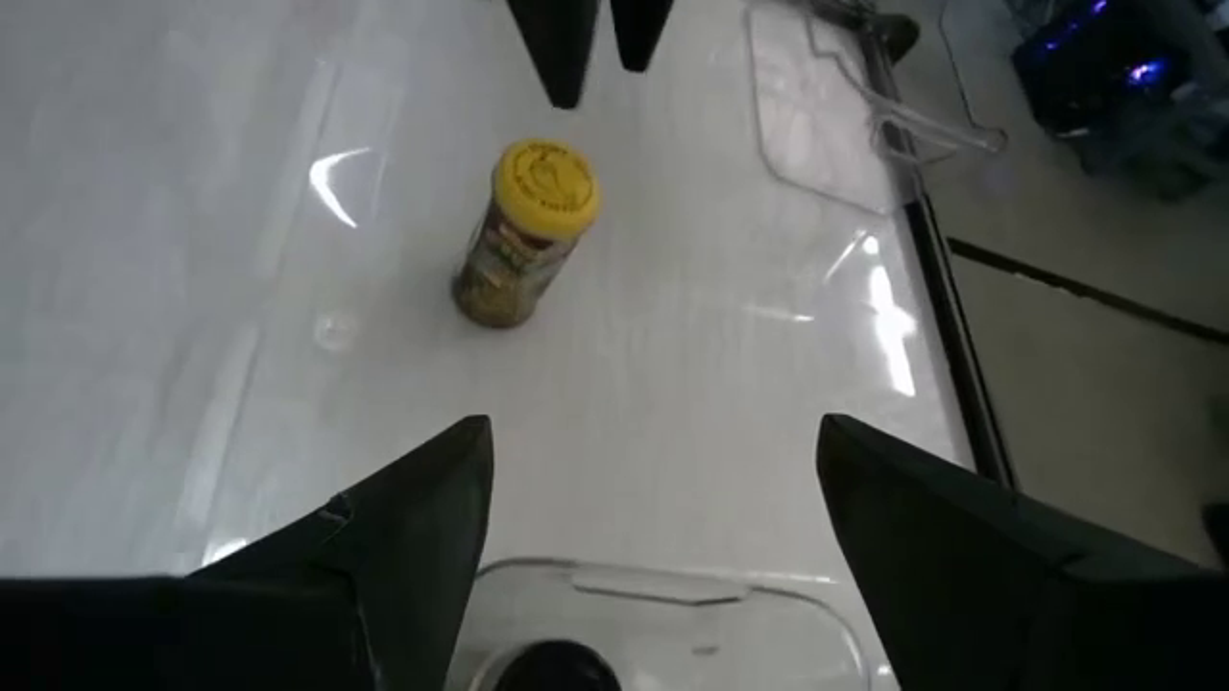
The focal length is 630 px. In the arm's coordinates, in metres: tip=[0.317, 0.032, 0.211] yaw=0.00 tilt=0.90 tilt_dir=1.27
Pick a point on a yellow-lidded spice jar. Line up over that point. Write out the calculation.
Yellow-lidded spice jar: at (540, 219)
Spot straight below the gripper: (464, 589)
Offset right in the picture: about -0.001 m
Offset up in the picture: about 0.137 m
Picture right, in the arm's axes = (cos(yaw), sin(yaw)) = (cos(0.00), sin(0.00)) = (1.000, 0.000)
Picture up, in the arm's axes = (-sin(yaw), cos(yaw)) = (0.000, 1.000)
Move = offset right * picture right + offset up * picture up = -0.001 * (1.000, 0.000) + 0.137 * (0.000, 1.000) = (-0.001, 0.137) m
Goal = tip + move = (0.317, 0.032) + (-0.001, 0.137) = (0.316, 0.169) m
Distance to move = sqrt((-0.001)^2 + 0.137^2) = 0.137 m
Lined up to begin with (within 0.02 m)? 0.137 >= 0.02, so no
